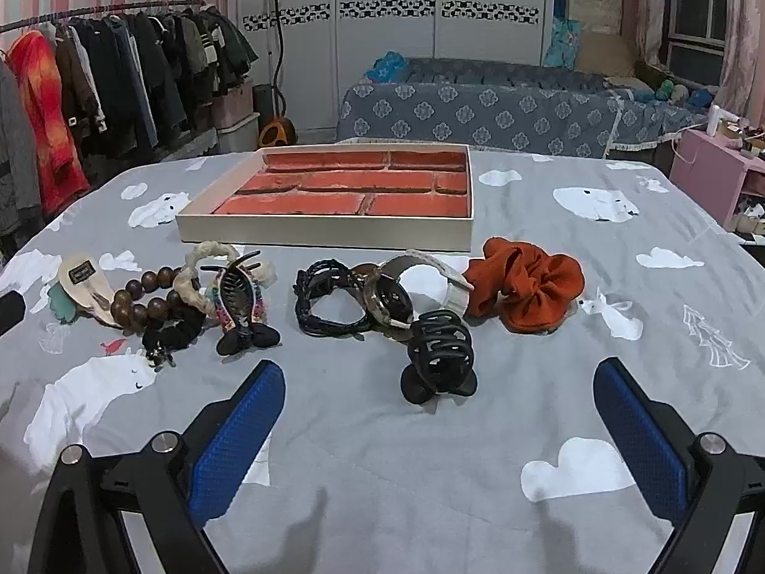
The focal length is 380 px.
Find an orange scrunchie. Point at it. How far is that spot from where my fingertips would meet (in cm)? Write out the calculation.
Where the fingertips would meet: pixel (438, 362), depth ≈ 12.9 cm
Orange scrunchie: pixel (536, 283), depth ≈ 27.8 cm
Ahead = object depth - fingertip depth = 27.8 - 12.9 = 14.9 cm
Right of the fingertips ≈ 7.5 cm
Down from the fingertips ≈ -1.7 cm
Straight-line distance = √(ahead² + right² + down²) = √(14.9² + 7.5² + (-1.7)²) = 16.8 cm
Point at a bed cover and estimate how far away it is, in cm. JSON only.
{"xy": [488, 529], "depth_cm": 15.0}
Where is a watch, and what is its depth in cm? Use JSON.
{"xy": [378, 294], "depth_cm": 27.4}
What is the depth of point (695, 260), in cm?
34.6
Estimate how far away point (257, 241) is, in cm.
37.5
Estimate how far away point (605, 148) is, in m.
1.690
